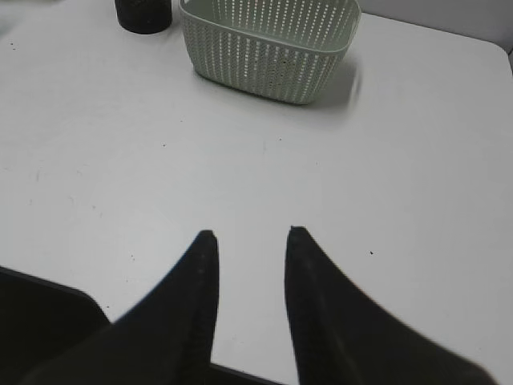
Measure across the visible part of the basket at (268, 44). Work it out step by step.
Actual span ≈ 18.2 cm
Edges: (187, 52), (346, 52)
Span in the image = 346 − 187 = 159 px
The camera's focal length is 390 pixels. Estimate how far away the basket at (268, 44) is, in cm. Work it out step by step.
Depth = focal length × actual span / span in the image = 390 × 18.2 / 159 = 44.6 cm
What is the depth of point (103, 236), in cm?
36.4
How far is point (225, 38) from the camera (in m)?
0.427
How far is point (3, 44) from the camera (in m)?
0.510
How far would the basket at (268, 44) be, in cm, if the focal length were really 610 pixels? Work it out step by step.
Depth = focal length × actual span / span in the image = 610 × 18.2 / 159 = 69.8 cm
